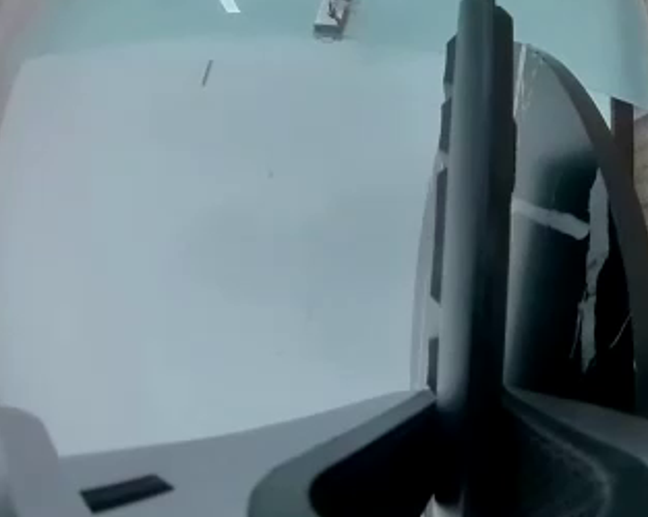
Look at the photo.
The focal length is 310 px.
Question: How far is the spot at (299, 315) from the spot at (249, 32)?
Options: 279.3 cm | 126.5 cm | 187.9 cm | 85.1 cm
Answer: 85.1 cm

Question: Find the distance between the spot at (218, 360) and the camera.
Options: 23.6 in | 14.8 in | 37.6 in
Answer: 37.6 in

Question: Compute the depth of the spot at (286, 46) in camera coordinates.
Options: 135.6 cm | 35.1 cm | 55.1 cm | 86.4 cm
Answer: 86.4 cm

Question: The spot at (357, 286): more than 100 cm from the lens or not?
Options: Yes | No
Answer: No

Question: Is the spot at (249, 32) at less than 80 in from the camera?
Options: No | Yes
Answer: Yes

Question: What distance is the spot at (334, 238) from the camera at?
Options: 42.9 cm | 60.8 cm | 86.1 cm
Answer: 86.1 cm

